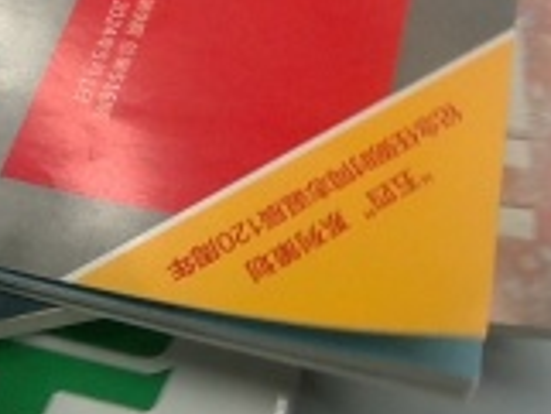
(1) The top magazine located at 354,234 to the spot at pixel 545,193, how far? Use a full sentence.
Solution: The top magazine located at 354,234 and the spot at pixel 545,193 are 0.036 metres apart.
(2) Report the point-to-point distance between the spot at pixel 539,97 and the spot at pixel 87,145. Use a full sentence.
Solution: The distance from the spot at pixel 539,97 to the spot at pixel 87,145 is 0.074 metres.
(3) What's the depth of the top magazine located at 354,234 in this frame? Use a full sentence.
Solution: The distance between the lens and the top magazine located at 354,234 is 0.103 metres.
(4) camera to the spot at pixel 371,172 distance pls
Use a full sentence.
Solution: Measured from the camera, the spot at pixel 371,172 is 0.106 metres away.
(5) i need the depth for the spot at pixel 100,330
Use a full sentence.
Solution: By my estimate, the spot at pixel 100,330 is 0.111 metres from the camera.
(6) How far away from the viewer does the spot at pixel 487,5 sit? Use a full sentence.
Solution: Seen from the camera, the spot at pixel 487,5 lies at a depth of 0.117 metres.
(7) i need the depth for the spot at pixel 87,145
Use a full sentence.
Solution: Along the camera's viewing axis, the spot at pixel 87,145 is 0.100 metres out.
